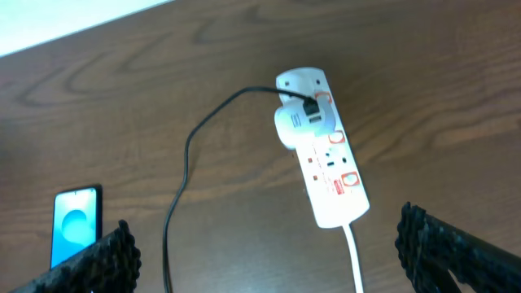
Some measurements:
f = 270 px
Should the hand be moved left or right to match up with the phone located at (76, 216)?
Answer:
left
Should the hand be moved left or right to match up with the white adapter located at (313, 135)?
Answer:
right
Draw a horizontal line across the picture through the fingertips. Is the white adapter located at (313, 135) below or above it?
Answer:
Above
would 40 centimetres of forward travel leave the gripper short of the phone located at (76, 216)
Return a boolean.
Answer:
False
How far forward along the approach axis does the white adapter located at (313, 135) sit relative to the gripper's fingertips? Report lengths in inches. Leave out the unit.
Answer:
8.2
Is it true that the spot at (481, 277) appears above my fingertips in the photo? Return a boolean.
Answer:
False
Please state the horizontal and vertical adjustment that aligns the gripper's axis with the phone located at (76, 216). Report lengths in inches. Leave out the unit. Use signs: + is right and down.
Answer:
[-10.4, 7.1]
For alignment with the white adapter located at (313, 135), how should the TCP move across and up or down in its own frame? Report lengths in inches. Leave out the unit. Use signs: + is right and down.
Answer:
[2.4, 1.7]
